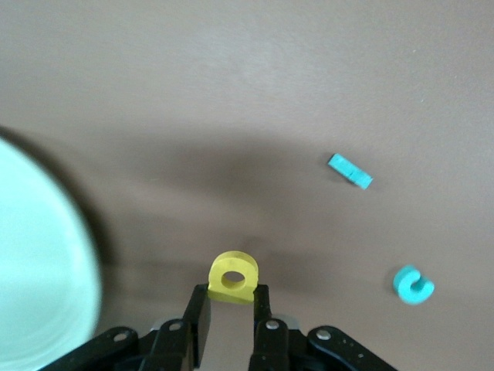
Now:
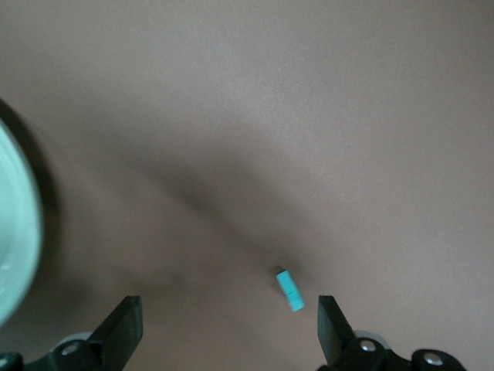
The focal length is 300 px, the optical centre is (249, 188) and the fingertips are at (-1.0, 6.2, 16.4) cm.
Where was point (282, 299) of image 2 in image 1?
[348, 185]
